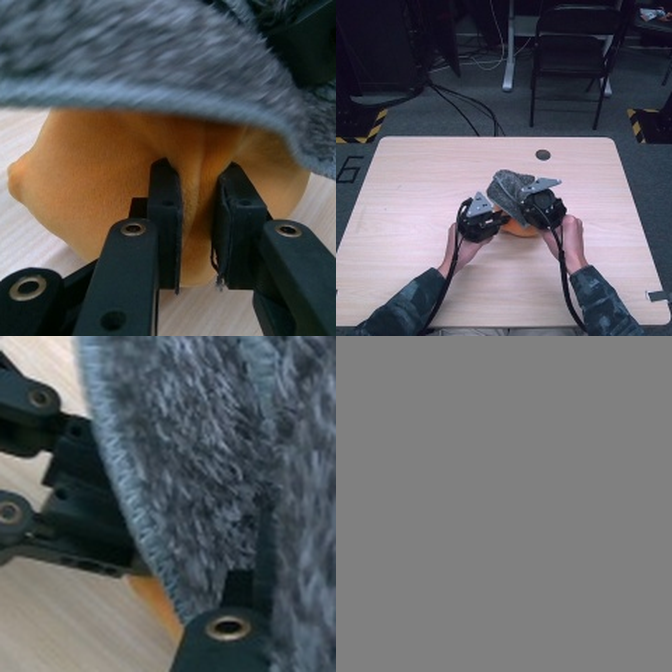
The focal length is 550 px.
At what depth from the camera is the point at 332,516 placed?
0.212 ft

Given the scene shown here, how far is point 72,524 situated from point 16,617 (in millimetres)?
95

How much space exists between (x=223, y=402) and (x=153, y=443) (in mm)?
14

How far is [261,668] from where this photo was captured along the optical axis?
0.065 metres

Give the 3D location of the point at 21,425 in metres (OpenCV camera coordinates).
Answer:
(-0.038, -0.021, 0.160)

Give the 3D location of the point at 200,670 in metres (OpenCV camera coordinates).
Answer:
(0.004, 0.020, 0.067)

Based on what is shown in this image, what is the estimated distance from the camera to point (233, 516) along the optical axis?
0.094 m

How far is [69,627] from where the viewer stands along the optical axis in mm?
226

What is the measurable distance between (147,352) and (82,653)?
151 millimetres

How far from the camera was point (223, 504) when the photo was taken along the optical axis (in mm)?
94

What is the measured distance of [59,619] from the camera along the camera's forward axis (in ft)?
0.748

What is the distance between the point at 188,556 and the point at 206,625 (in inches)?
0.84

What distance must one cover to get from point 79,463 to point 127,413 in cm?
6.0

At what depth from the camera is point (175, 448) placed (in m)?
0.094

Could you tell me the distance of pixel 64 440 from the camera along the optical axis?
0.155 meters

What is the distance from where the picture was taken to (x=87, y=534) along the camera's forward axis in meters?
0.152

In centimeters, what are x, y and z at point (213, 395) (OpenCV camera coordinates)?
(0.8, -1.8, 9.3)

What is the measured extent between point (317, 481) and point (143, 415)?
1.52 inches
